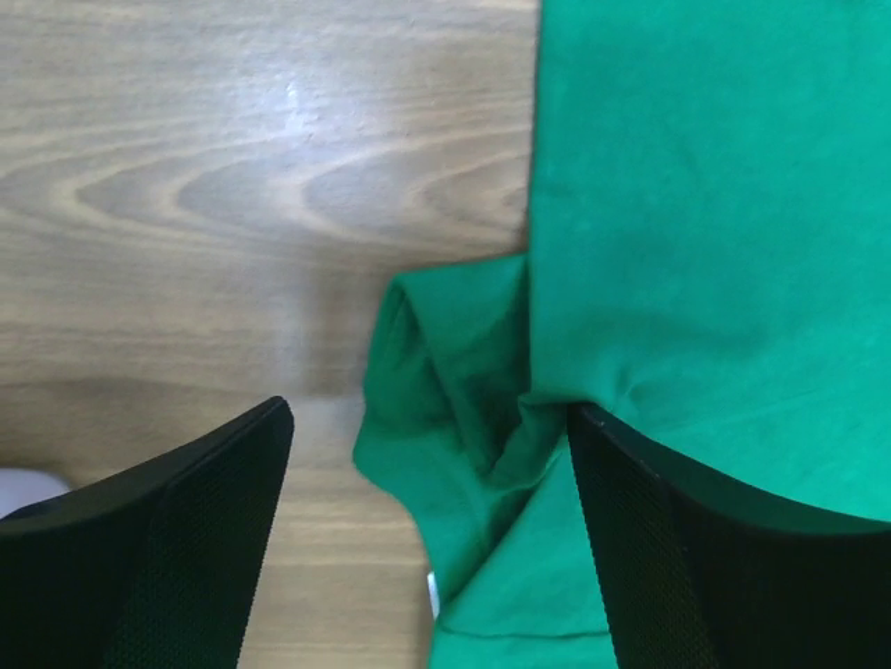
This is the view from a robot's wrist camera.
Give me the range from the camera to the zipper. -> This photo doesn't show any zipper.
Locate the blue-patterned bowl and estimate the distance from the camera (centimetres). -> I can't see the blue-patterned bowl here.
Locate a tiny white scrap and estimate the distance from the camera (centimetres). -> (432, 593), 20.4 centimetres
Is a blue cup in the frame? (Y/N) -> N
